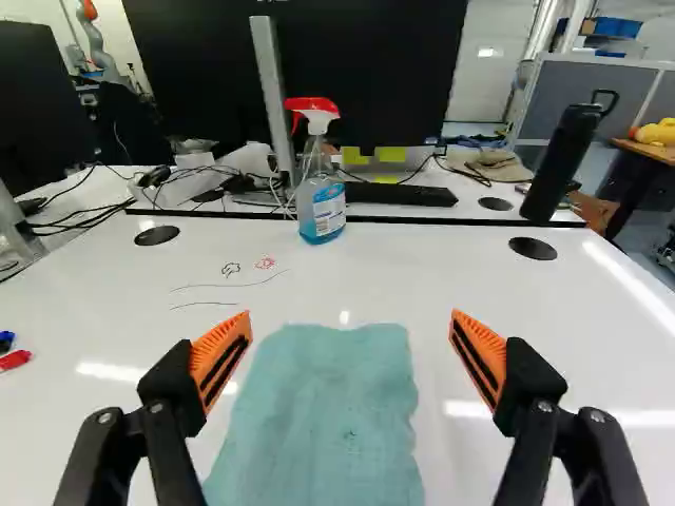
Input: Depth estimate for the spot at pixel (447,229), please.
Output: Around 23.7 inches.
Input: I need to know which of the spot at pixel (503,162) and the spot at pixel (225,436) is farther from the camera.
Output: The spot at pixel (503,162) is further away.
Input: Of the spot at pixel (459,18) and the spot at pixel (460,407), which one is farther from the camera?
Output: The spot at pixel (459,18) lies farther out.
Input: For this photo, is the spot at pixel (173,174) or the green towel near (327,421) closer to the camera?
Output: The green towel near (327,421) is nearer.
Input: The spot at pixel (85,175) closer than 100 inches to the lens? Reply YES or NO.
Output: YES
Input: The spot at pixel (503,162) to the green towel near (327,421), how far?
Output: It's about 39.8 inches.
